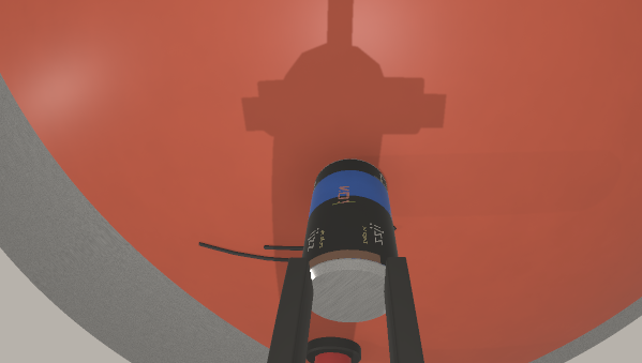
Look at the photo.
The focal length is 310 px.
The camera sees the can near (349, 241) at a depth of 7.1 in.
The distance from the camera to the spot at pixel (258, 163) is 11.0 in.
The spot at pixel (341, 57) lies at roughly 8.7 in from the camera.
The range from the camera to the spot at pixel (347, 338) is 17.4 in.
